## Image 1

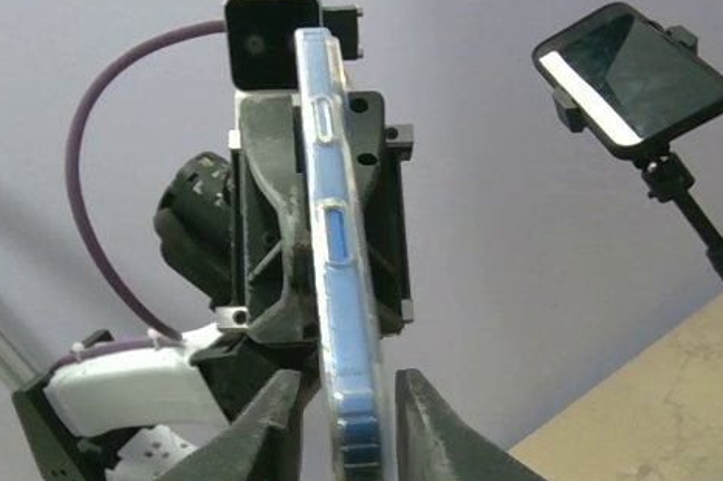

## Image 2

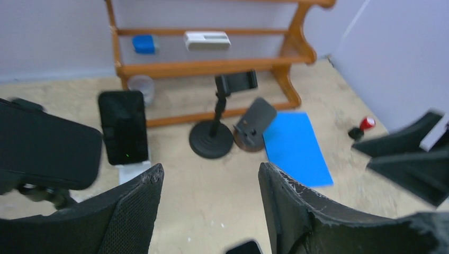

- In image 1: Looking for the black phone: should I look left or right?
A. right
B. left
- A
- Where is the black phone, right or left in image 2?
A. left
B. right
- A
